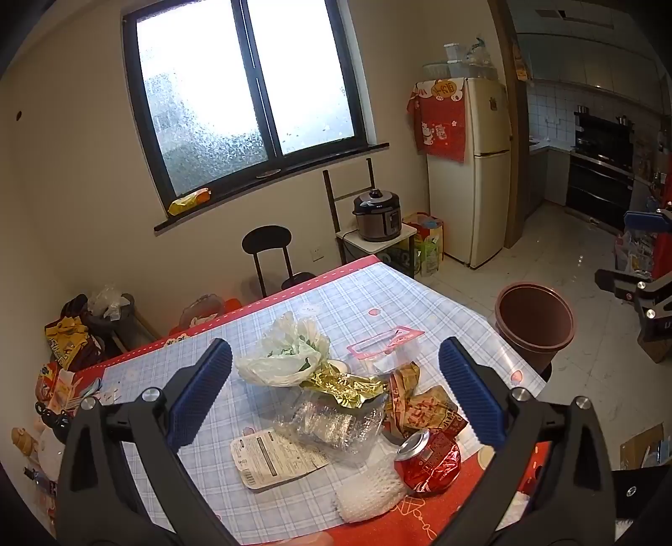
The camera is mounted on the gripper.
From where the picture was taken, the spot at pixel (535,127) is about 241.0 cm away.
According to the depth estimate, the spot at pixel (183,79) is 95.6 cm from the camera.
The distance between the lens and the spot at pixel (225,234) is 136.1 cm.
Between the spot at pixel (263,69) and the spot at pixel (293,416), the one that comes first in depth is the spot at pixel (293,416).
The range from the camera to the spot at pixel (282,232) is 117.5 cm.
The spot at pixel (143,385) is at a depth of 52.8 cm.
